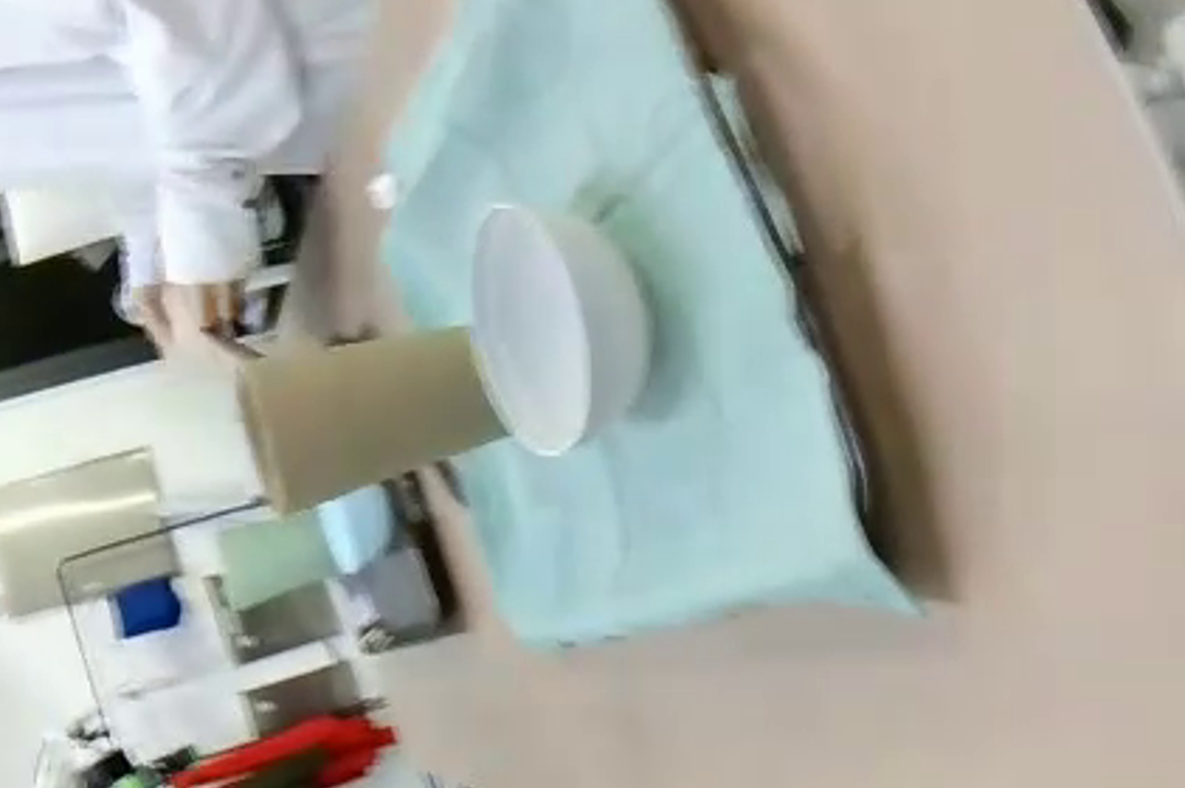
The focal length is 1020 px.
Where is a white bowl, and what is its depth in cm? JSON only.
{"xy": [536, 370], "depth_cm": 48.2}
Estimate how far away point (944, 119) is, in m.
0.262
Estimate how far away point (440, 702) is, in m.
1.036
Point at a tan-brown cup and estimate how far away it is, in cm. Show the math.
Pixel: (341, 417)
Edge pixels: (344, 347), (391, 477)
Apparent size = √((391 − 344)² + (477 − 347)²) = 138 px
Real size ≈ 7.4 cm
Depth = focal length × real size / apparent size = 1020 × 7.4 / 138 = 54.7 cm
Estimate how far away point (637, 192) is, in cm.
41.5
